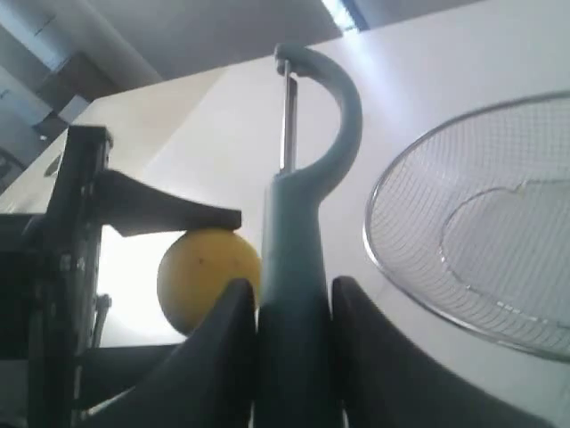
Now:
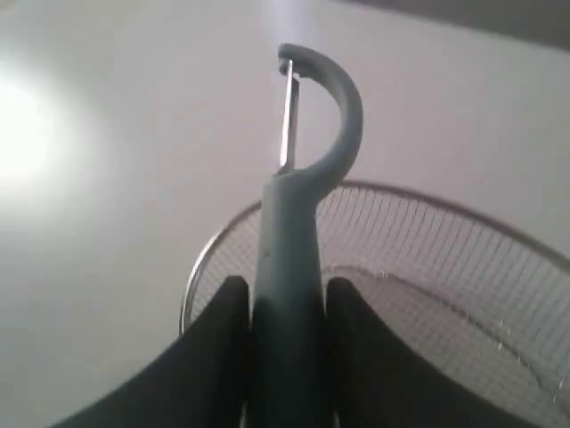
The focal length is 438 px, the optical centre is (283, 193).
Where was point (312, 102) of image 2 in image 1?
[423, 99]
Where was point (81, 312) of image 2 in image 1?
hidden
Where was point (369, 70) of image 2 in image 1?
[464, 64]
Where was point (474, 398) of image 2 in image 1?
on the gripper
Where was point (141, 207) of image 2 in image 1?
hidden
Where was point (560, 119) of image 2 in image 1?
out of view
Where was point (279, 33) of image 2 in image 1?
[382, 69]
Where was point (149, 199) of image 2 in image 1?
hidden
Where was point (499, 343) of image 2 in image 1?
out of view
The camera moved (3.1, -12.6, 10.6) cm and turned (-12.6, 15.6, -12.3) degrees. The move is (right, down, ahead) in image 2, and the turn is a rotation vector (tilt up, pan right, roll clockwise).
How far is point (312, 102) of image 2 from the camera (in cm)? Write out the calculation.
In image 1: (423, 99)
Lens distortion: small
With the camera's turn undone = (423, 99) rotated by (12.6, -15.6, 12.3) degrees = (332, 21)
Parallax in y = 21 - 102 = -81 px
Pixels from centre = 21 - 193 = -172 px
Depth = (focal length × move down - pixels from centre × move ahead) / parallax = (438 × (-12.6) - (-172) × 10.6) / (-81) = (-5518.8 - (-1823.2)) / (-81) = -3695.6 / (-81) = 45.6 cm
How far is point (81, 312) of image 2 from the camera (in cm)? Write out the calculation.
In image 1: hidden, so can't triangulate
Estimated depth ≈ 38.5 cm
